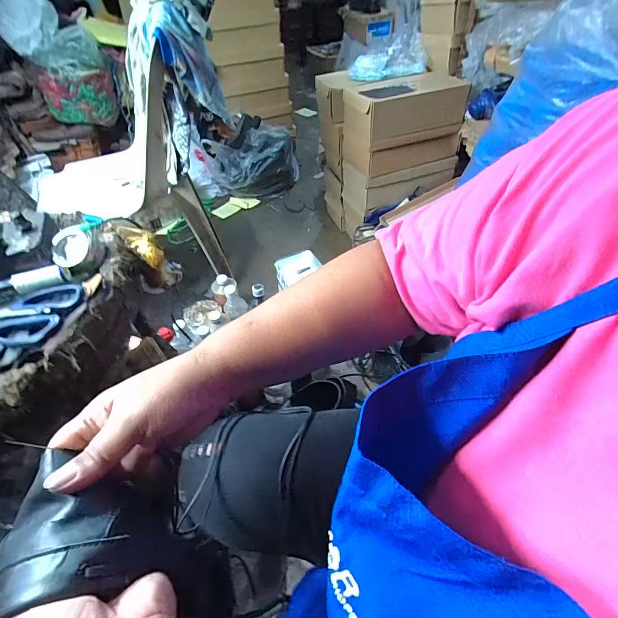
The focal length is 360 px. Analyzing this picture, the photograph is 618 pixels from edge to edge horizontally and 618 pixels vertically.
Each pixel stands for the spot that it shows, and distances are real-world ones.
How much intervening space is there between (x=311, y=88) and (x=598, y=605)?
2.83 metres

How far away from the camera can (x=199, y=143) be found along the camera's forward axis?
1.54 meters

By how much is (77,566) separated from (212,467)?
0.19 meters

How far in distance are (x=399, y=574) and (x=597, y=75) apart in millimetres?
730

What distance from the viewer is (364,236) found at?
1.17m

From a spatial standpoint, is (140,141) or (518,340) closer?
(518,340)

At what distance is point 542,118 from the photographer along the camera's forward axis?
662 mm

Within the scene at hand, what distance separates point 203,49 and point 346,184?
0.55 meters

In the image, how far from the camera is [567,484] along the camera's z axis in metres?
0.16

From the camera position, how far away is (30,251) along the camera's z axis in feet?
1.37

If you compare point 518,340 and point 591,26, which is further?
point 591,26

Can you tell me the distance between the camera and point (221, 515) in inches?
15.11

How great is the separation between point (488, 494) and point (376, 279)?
0.550 feet

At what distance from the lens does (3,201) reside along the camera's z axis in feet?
3.39

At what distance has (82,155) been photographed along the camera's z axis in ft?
4.90

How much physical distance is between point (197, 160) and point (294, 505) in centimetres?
151.2

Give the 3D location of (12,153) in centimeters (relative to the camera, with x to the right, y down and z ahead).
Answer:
(-109.5, -57.5, 130.3)

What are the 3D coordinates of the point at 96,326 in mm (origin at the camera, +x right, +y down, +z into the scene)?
(-236, 19, 394)

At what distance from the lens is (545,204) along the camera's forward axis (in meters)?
0.18

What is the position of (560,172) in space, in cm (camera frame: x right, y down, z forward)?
(12.4, -6.8, 17.9)

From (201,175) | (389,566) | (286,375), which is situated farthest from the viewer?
(201,175)

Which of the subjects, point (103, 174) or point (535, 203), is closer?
point (535, 203)

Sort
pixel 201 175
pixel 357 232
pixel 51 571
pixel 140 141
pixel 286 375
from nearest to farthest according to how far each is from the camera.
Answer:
pixel 51 571
pixel 286 375
pixel 140 141
pixel 357 232
pixel 201 175
